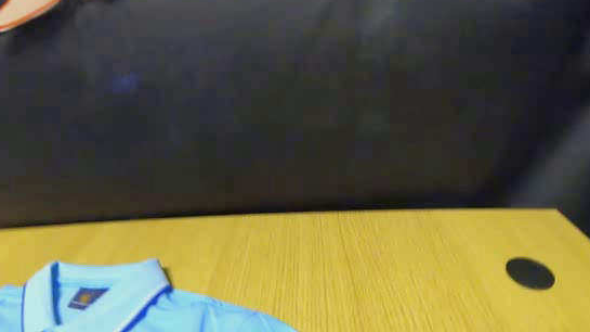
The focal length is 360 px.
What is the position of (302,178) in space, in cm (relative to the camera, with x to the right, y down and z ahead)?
(0.9, 1.6, 39.6)

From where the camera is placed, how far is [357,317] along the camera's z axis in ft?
0.776

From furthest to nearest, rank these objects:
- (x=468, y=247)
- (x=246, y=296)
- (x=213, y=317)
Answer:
(x=468, y=247) > (x=246, y=296) > (x=213, y=317)

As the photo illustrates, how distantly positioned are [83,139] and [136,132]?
73 millimetres

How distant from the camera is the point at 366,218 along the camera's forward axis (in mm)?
378

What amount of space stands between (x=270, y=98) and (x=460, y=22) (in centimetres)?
22.9

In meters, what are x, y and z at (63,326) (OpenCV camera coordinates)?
(-0.211, 0.138, 0.223)

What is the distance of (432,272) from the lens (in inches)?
11.08

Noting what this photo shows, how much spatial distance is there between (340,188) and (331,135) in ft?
0.245

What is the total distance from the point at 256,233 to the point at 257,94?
0.164 metres

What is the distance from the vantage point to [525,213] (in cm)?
37.8

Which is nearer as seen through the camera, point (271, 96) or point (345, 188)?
point (271, 96)

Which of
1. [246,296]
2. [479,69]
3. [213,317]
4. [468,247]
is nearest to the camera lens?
[213,317]

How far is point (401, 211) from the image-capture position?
15.40 inches

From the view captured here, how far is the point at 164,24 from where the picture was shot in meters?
0.316

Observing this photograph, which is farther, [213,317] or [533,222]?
[533,222]

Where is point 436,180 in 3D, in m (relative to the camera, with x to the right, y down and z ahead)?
(0.176, 0.015, 0.409)

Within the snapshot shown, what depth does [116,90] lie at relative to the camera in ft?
1.113

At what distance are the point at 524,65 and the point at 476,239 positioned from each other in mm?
256

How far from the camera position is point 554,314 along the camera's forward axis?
0.690 feet

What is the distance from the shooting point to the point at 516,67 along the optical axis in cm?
34.9

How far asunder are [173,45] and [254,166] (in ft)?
0.587

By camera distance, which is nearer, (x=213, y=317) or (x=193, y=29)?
(x=213, y=317)
